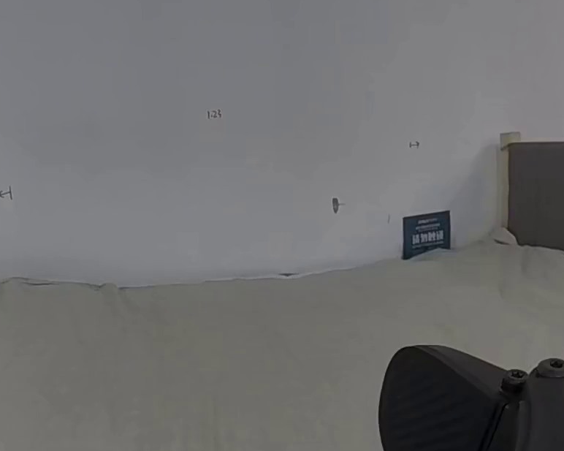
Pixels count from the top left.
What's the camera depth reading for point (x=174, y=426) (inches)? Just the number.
20.0
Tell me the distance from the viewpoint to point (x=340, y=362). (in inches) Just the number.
27.0
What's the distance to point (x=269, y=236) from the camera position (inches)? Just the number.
47.5
